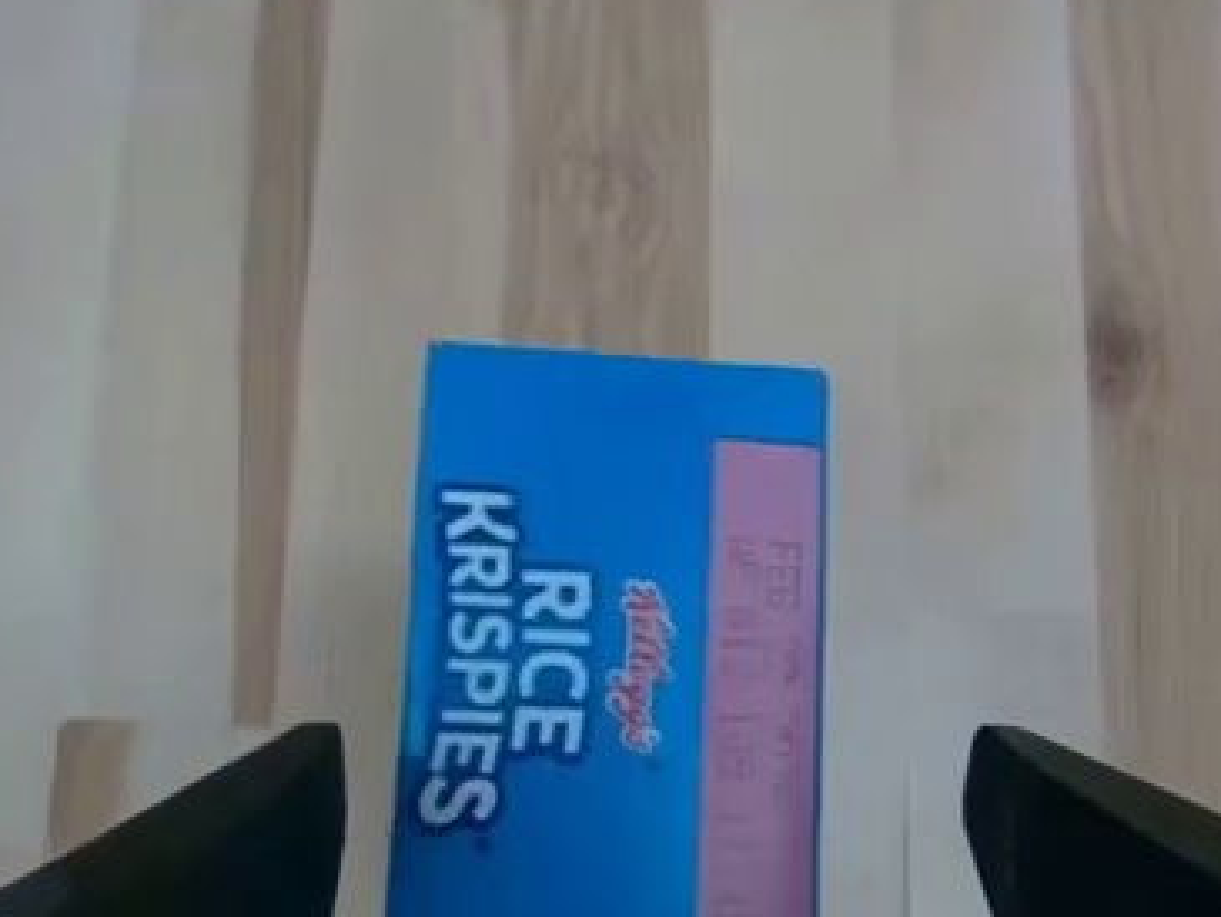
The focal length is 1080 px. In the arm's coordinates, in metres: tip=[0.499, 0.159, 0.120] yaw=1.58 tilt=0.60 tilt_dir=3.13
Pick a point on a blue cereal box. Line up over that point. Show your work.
Blue cereal box: at (603, 821)
Spot straight below the gripper: (659, 776)
Offset right in the picture ≈ -0.005 m
Offset up in the picture ≈ -0.005 m
Picture right, in the arm's axes = (cos(yaw), sin(yaw)) = (cos(1.58), sin(1.58)) = (-0.009, 1.000)
Picture up, in the arm's axes = (-sin(yaw), cos(yaw)) = (-1.000, -0.009)
Move = offset right × picture right + offset up × picture up = -0.005 × (-0.009, 1.000) + (-0.005) × (-1.000, -0.009) = (0.005, -0.005) m
Target = tip + move = (0.499, 0.159) + (0.005, -0.005) = (0.504, 0.154) m
Distance to move = √(0.005² + (-0.005)²) = 0.007 m
Lined up already (within 0.02 m)? 0.007 < 0.02, so yes
